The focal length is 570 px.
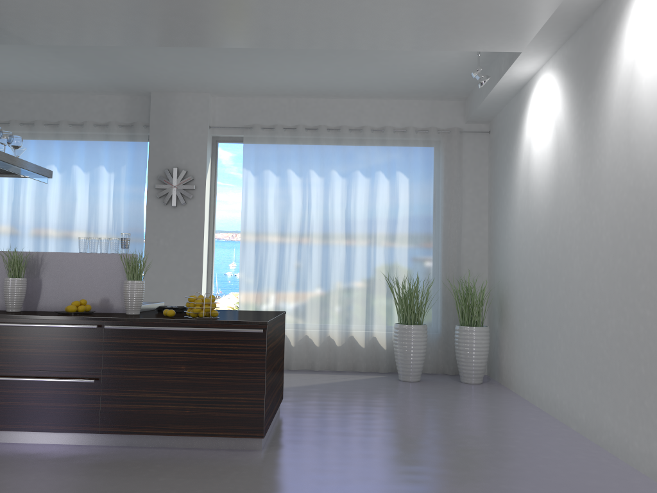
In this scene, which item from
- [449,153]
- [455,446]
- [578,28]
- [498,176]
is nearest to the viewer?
[455,446]

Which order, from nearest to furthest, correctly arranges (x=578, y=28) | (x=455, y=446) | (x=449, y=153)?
1. (x=455, y=446)
2. (x=578, y=28)
3. (x=449, y=153)

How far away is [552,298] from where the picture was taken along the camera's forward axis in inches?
198

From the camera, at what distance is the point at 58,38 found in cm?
500

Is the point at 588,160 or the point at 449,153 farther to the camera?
the point at 449,153

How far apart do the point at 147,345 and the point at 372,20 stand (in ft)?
9.80

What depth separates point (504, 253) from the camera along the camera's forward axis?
21.3ft

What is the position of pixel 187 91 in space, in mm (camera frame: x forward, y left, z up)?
(7252, 1795, 1975)

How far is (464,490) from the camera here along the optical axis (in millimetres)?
3119

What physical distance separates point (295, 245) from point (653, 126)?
4499 millimetres

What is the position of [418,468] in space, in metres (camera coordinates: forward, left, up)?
(3.47, -0.55, -1.36)

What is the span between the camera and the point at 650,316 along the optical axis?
11.3ft

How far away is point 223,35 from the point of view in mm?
4859

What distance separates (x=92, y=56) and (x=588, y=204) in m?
5.19

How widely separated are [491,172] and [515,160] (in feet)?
3.16

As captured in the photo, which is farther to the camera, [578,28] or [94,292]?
[578,28]

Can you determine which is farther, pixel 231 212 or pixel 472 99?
pixel 231 212

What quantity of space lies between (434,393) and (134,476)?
135 inches

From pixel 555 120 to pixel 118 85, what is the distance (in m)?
5.14

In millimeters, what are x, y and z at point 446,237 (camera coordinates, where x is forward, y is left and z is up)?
(7206, -1491, 110)

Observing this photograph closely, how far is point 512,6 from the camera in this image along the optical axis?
4.24 m

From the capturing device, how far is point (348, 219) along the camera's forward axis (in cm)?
723

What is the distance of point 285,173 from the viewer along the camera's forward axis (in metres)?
7.31
